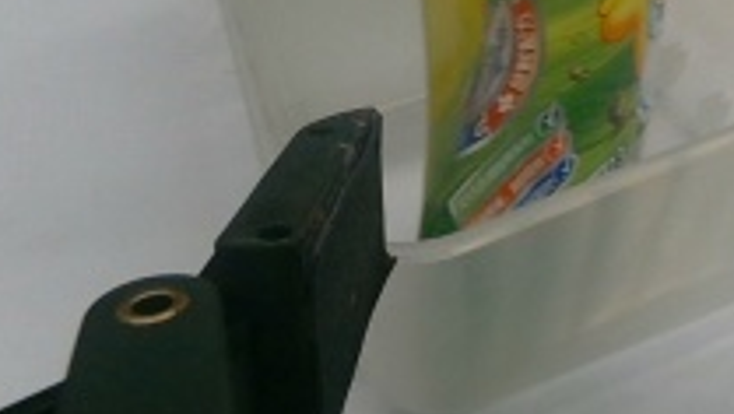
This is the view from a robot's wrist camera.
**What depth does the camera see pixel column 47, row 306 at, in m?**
around 0.234 m

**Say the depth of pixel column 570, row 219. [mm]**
around 126 mm

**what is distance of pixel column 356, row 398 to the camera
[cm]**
around 20.2 cm

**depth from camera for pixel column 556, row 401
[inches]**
around 7.6 in

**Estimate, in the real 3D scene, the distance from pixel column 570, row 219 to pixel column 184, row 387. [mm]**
around 80 mm

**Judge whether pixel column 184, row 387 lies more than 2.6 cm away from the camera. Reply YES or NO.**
YES

